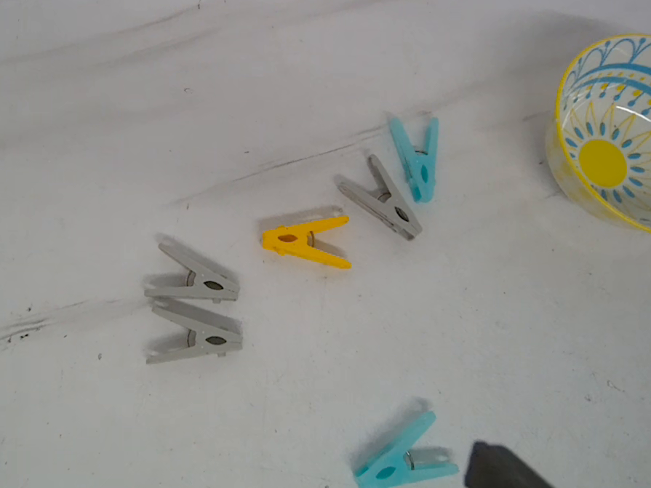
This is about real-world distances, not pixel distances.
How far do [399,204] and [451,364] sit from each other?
0.307ft

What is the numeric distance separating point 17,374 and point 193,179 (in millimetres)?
151

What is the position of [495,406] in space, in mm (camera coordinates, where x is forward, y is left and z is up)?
(324, -92, -85)

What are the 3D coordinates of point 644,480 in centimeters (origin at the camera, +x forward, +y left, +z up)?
(33.6, -17.1, -12.1)

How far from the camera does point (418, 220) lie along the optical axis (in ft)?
1.109

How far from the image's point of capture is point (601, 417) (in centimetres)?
33.9

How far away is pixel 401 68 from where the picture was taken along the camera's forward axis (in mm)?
360

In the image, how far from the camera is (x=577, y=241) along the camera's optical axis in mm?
361

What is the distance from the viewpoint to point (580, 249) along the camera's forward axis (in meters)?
0.360

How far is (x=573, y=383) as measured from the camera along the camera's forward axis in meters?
0.339

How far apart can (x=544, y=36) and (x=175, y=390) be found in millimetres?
350

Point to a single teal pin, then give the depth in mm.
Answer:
(398, 455), 294 mm

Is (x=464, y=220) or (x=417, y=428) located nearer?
(x=417, y=428)

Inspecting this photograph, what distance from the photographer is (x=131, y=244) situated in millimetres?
288

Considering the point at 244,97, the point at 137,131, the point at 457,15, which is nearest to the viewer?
the point at 137,131

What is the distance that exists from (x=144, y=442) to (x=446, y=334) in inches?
7.37

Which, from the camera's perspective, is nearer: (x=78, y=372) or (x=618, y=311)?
(x=78, y=372)

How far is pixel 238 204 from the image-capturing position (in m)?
0.310
